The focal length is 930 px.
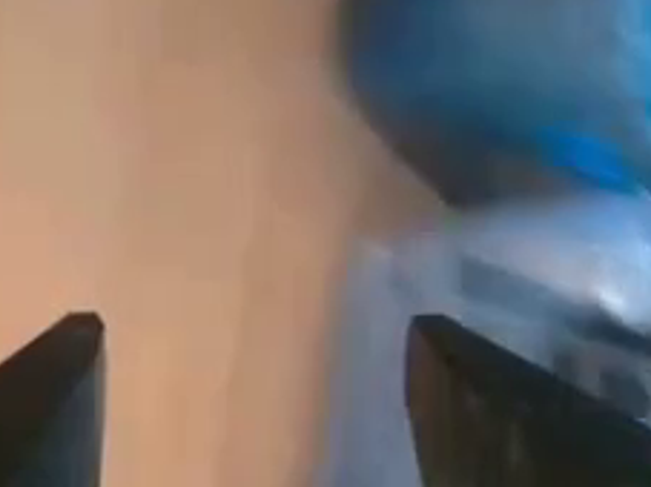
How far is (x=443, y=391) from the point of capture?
0.100 metres

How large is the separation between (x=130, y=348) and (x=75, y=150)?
46mm

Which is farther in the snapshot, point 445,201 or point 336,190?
point 445,201

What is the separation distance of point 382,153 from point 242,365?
3.39 inches

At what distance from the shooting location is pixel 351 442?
0.277 metres

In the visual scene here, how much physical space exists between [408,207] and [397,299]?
0.101 feet

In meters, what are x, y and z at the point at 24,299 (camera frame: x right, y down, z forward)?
(-0.060, 0.011, 0.179)

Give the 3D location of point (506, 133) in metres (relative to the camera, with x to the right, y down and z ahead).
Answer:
(0.051, -0.032, 0.278)

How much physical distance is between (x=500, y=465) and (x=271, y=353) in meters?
0.161

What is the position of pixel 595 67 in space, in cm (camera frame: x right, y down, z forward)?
(7.3, -4.9, 26.9)

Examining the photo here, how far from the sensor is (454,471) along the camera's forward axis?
3.89 inches

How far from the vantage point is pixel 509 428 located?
0.282 feet

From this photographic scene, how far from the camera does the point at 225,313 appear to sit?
0.754 ft

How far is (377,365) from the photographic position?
0.282m

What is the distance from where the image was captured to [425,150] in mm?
308

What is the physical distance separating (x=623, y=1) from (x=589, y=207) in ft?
0.197

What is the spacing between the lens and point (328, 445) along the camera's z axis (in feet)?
0.883

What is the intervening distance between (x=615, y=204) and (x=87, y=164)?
0.159 m

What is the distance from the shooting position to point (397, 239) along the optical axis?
0.295 meters
